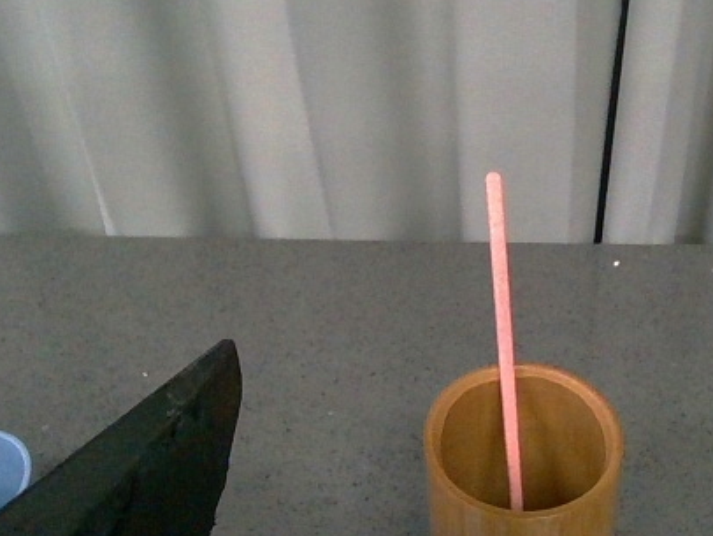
To drag the pinkish-red chopstick located at (497, 229) toward the centre of the photo, which way should it be pulled, right or left?
Left
If the pinkish-red chopstick located at (497, 229) gets towed away from the middle of the image, which side goes last, left or right?
Left
